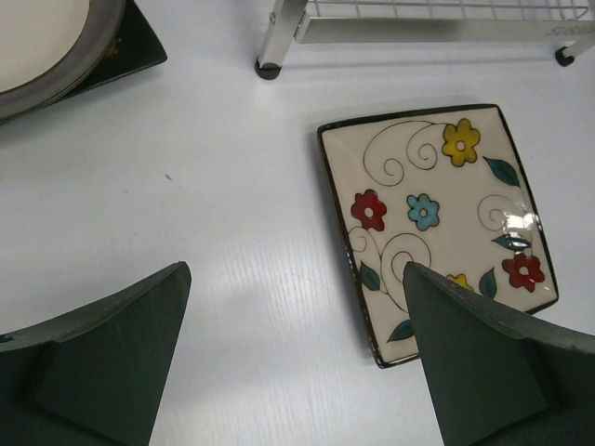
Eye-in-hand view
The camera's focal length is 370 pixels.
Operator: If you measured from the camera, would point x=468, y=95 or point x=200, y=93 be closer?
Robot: point x=200, y=93
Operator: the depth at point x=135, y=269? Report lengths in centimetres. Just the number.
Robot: 27.1
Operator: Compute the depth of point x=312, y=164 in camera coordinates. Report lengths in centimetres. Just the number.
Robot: 32.5
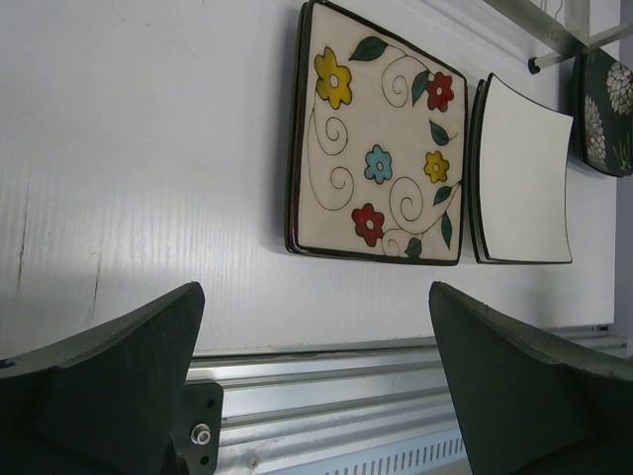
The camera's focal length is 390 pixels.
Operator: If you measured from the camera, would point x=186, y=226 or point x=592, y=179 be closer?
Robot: point x=186, y=226
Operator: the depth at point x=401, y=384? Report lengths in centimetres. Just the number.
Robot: 40.5
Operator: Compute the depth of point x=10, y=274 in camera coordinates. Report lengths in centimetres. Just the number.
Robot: 22.5
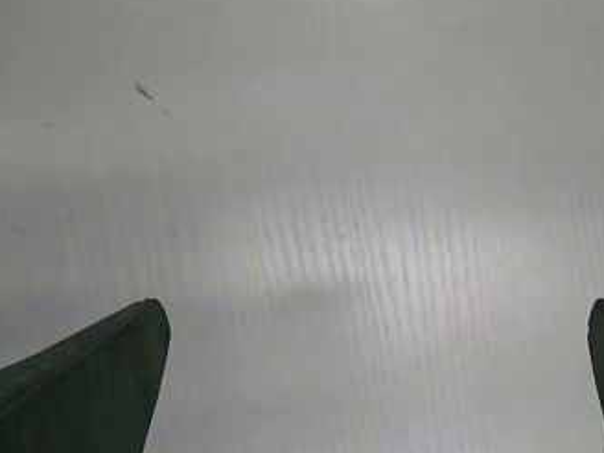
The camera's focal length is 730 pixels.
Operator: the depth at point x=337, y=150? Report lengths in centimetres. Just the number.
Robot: 27.5
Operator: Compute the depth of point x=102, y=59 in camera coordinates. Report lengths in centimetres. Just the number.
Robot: 26.5
